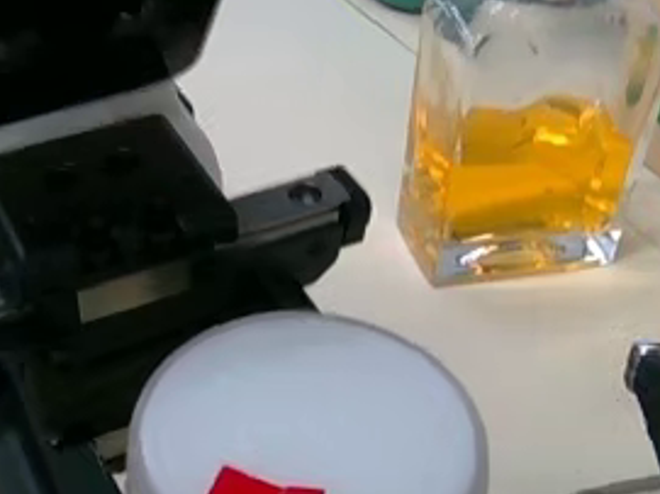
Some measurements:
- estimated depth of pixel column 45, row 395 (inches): 5.6
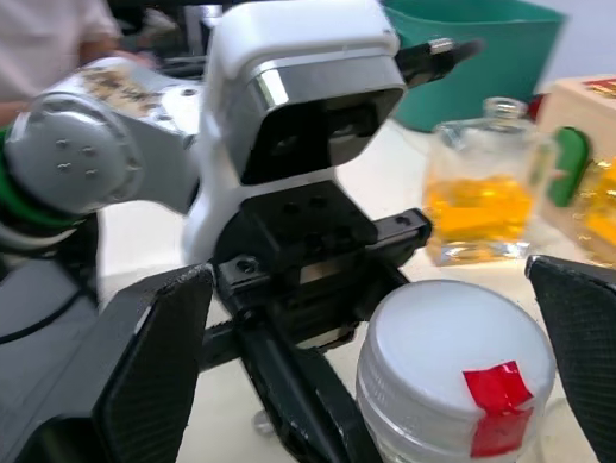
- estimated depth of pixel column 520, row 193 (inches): 15.7
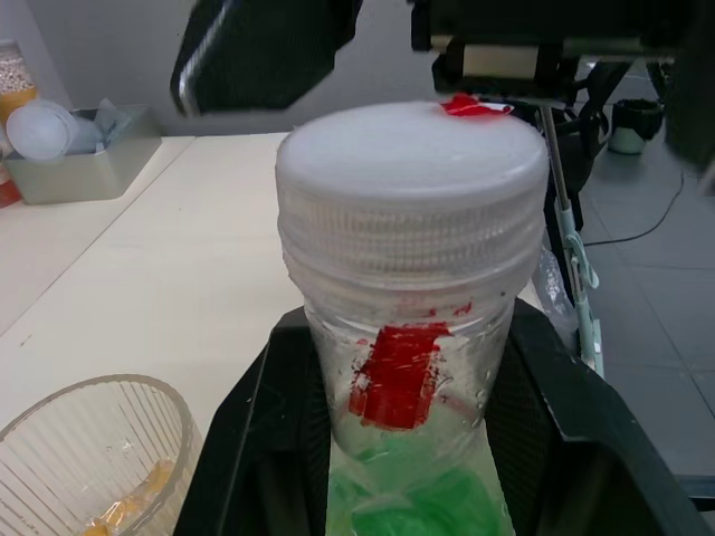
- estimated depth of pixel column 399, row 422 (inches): 2.6
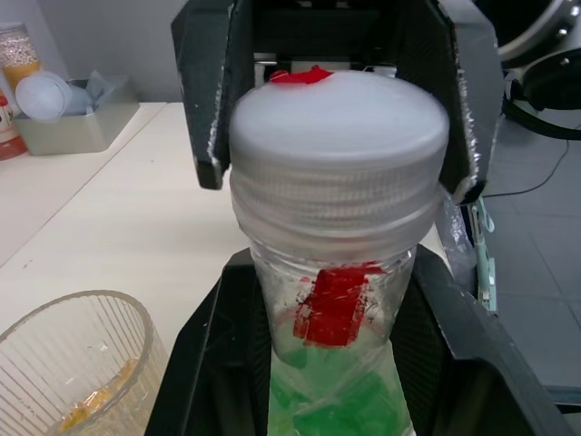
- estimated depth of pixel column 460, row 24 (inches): 2.5
